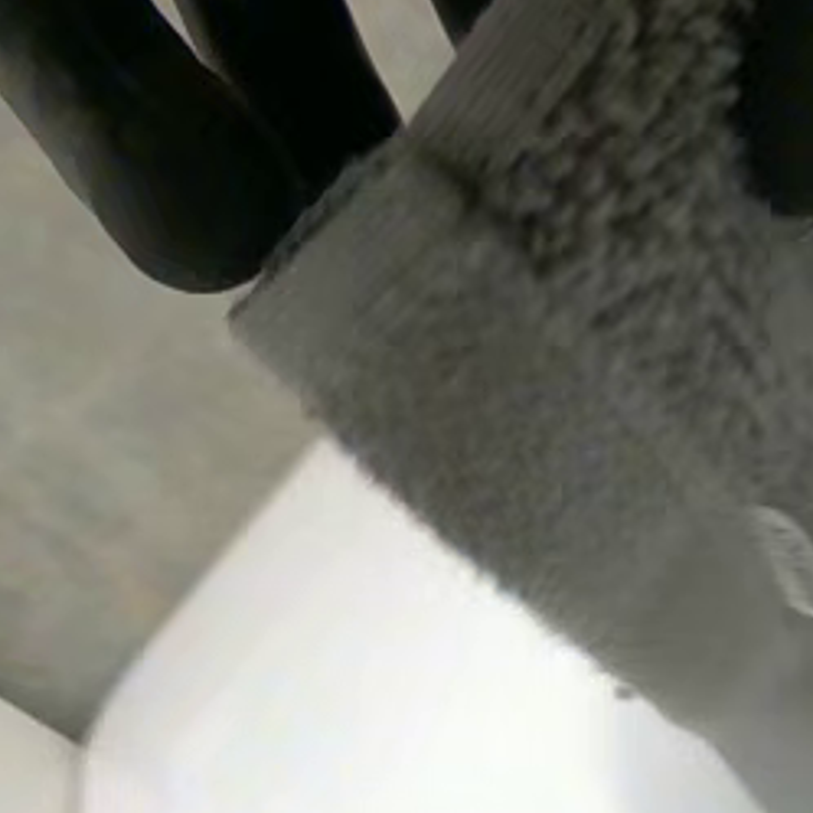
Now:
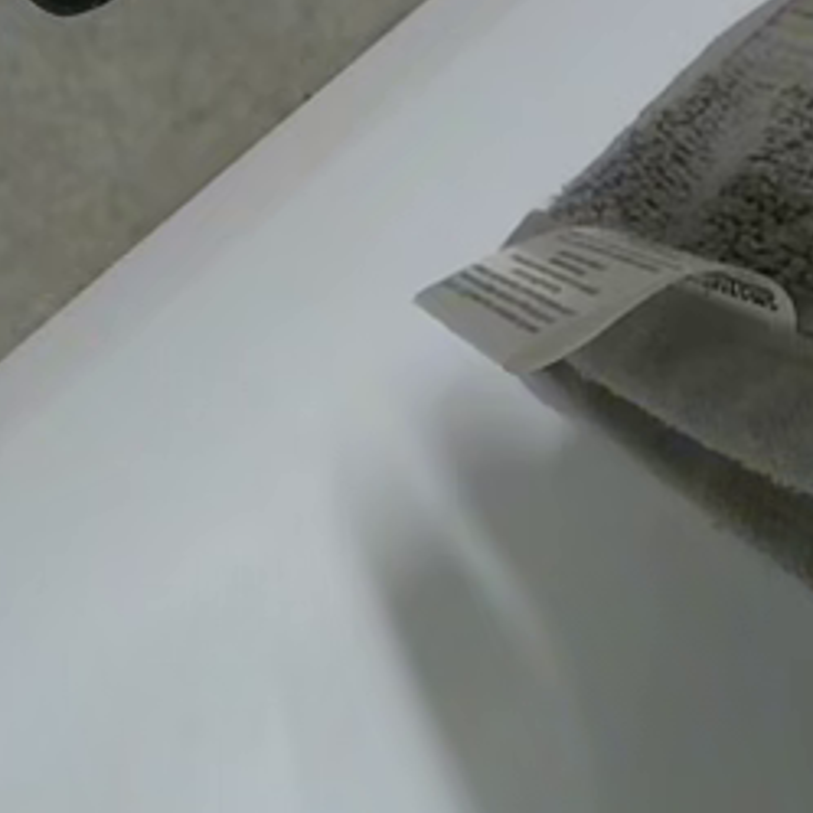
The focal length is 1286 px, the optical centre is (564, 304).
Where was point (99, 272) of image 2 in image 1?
[292, 464]
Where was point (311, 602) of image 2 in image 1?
[618, 723]
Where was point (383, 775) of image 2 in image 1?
out of view
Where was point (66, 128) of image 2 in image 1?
[250, 352]
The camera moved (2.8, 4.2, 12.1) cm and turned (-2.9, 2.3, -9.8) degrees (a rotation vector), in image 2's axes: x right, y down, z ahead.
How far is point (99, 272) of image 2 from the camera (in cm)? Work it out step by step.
In image 1: (292, 464)
Lens distortion: small
Corrected for the turn = (292, 464) rotated by (2.9, -2.3, 9.8) degrees = (221, 347)
Disparity in x = 221 − 99 = 122 px
Pixels from centre = 221 − 564 = -343 px
Depth = (focal length × move right − pixels from centre × move ahead) / disparity = (1286 × 2.8 − (-343) × 12.1) / 122 = (3600.8 − (-4150.3)) / 122 = 7751.1 / 122 = 63.5 cm
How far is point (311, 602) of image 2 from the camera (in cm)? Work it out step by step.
In image 1: (618, 723)
Lens distortion: small
Corrected for the turn = (618, 723) rotated by (2.9, -2.3, 9.8) degrees = (501, 651)
Disparity in x = 501 − 311 = 190 px
Pixels from centre = 501 − 564 = -63 px
Depth = (focal length × move right − pixels from centre × move ahead) / disparity = (1286 × 2.8 − (-63) × 12.1) / 190 = (3600.8 − (-762.3)) / 190 = 4363.1 / 190 = 23.0 cm
